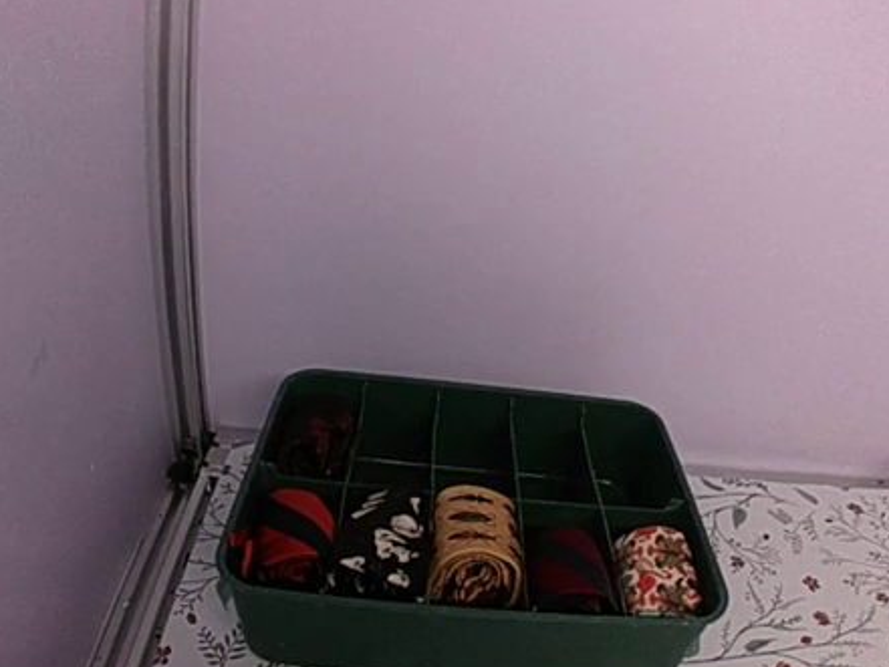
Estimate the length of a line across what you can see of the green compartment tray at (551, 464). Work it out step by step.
Physical size ≈ 30.5 cm
Edge pixels: (232, 510), (712, 557)
Size in the image = √((712 - 232)² + (557 - 510)²) = 482 px
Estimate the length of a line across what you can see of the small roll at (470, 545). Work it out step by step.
Physical size ≈ 5.3 cm
Edge pixels: (435, 543), (521, 549)
Size in the image = √((521 - 435)² + (549 - 543)²) = 86 px
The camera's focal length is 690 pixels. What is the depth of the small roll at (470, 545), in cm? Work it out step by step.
Depth = focal length × physical size / size in the image = 690 × 5.3 / 86 = 42.5 cm
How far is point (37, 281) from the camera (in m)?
0.33
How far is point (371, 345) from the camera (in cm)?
58.7
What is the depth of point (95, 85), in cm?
34.7
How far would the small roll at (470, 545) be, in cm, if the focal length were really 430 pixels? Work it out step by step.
Depth = focal length × physical size / size in the image = 430 × 5.3 / 86 = 26.5 cm
